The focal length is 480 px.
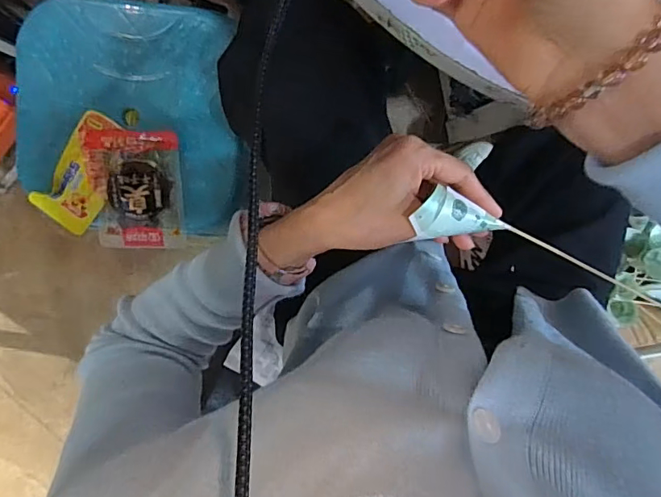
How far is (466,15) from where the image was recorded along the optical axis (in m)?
0.228

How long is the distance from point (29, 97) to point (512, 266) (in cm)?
61.8

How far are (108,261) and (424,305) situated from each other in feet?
2.761

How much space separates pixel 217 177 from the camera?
593 mm

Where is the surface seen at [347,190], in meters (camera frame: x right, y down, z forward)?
(0.011, -0.038, 0.318)

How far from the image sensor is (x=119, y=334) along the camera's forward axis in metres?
0.378

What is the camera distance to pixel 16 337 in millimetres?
1029

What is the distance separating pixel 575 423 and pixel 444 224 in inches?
5.69

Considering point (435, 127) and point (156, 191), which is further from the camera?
point (435, 127)

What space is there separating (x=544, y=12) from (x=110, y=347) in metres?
0.356

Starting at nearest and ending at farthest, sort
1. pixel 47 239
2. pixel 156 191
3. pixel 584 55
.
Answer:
1. pixel 584 55
2. pixel 156 191
3. pixel 47 239

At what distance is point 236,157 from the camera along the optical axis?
23.42 inches

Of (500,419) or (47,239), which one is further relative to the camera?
(47,239)

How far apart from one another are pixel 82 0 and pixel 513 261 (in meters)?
0.599

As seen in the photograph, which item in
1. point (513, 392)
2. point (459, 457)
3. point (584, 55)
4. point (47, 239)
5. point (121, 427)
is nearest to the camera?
point (584, 55)

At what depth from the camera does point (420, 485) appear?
18.9cm

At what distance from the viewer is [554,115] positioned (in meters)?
0.190

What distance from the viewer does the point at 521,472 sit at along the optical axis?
0.652ft

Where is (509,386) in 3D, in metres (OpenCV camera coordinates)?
(0.087, 0.067, 0.234)

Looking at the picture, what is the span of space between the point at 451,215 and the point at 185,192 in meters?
0.373

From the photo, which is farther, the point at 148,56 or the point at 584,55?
the point at 148,56

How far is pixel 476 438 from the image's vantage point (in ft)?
0.683

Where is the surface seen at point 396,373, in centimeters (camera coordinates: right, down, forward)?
(3.4, 6.5, 24.7)
